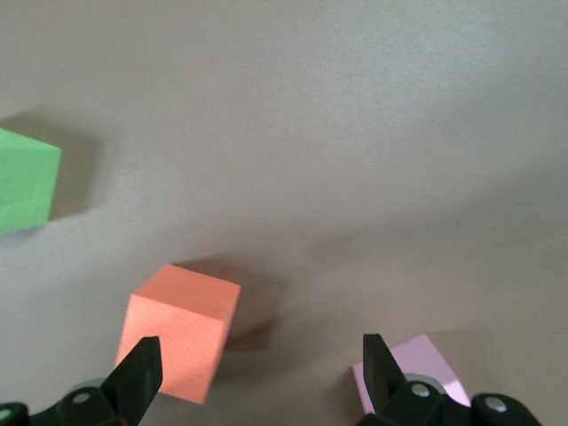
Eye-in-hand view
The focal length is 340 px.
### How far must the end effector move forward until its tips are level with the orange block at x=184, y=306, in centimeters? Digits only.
4.9

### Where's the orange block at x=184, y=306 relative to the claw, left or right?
left

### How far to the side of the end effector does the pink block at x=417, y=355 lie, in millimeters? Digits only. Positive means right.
107

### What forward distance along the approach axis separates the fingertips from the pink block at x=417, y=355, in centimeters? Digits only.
7.8

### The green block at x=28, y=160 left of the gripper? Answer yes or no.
Yes

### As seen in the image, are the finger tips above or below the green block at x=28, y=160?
Below

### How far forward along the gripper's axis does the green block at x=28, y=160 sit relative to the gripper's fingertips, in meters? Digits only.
0.077

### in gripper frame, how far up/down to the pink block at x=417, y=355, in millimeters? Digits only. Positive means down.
53

